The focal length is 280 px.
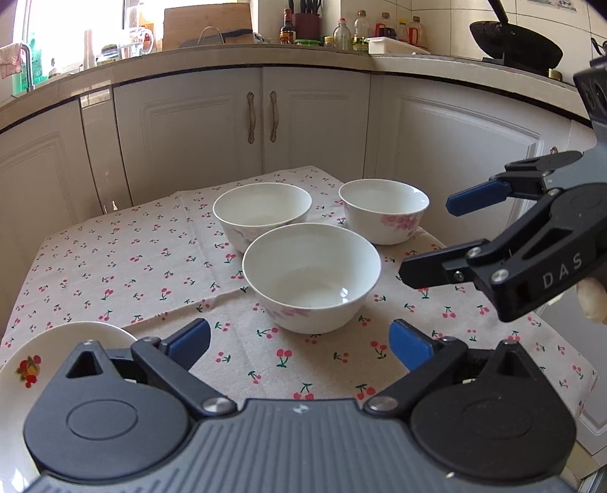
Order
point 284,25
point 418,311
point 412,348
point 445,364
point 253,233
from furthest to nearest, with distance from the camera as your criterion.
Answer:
point 284,25, point 253,233, point 418,311, point 412,348, point 445,364

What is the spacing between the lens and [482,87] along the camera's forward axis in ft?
1.539

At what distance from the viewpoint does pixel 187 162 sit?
656mm

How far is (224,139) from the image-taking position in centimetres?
67.4

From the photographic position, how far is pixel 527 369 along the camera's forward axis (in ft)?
0.208

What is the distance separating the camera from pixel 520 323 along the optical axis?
0.214 m

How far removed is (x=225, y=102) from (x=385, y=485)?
75.2 centimetres

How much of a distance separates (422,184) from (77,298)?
0.835m

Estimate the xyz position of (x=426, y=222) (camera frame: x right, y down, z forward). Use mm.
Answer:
(377, -98, 786)

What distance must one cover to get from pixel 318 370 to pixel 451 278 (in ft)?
0.396

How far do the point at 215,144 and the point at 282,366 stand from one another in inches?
24.91

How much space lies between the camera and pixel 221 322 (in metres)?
0.233

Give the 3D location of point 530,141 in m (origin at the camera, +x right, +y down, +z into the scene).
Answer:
(0.496, -0.245, 0.423)

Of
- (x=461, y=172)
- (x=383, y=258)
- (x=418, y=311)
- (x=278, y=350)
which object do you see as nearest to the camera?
(x=278, y=350)

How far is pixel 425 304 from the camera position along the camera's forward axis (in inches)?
9.75

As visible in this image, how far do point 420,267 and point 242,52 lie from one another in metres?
0.648

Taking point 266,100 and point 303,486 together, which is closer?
point 303,486

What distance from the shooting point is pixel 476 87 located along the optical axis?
48.1 centimetres

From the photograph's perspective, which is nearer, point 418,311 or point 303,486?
point 303,486

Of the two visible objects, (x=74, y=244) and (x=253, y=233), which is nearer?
(x=253, y=233)

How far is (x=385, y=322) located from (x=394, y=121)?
0.736 metres

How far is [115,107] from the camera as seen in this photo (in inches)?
19.09

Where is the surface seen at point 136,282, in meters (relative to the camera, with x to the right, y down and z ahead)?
(-0.182, 0.031, 0.275)
